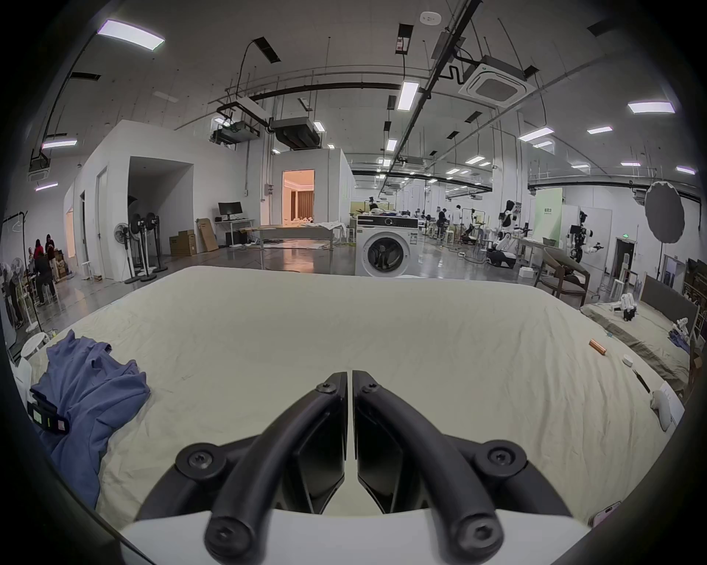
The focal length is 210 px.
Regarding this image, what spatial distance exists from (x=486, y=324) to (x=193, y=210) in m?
5.815

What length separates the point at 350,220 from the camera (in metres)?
7.125

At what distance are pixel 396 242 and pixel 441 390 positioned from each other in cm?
177.7

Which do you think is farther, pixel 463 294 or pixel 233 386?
pixel 463 294

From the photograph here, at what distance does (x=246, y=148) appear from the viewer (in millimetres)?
5094

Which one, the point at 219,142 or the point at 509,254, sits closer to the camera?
the point at 509,254

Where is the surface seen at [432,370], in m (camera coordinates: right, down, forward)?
(0.147, 0.164, 0.354)

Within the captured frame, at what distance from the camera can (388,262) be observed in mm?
2105

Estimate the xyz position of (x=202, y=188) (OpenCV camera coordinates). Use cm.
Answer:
(-384.7, -240.7, 407.0)

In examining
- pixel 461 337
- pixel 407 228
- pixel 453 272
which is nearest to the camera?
pixel 461 337

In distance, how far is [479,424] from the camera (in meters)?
0.228

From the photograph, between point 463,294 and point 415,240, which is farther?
point 415,240

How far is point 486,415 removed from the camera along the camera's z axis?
0.240m

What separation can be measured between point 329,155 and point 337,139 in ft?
8.894

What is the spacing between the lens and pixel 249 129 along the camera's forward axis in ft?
14.143

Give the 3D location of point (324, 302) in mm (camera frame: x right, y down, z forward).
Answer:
(-89, 59, 627)

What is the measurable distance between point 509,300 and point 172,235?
650.0 cm

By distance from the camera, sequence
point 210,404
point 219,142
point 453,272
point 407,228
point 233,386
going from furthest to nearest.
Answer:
point 219,142, point 453,272, point 407,228, point 233,386, point 210,404

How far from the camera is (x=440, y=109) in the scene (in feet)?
17.316

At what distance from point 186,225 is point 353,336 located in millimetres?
5699

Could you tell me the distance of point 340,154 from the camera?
19.278ft

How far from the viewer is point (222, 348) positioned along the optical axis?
37.6 centimetres

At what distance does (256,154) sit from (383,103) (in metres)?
4.814
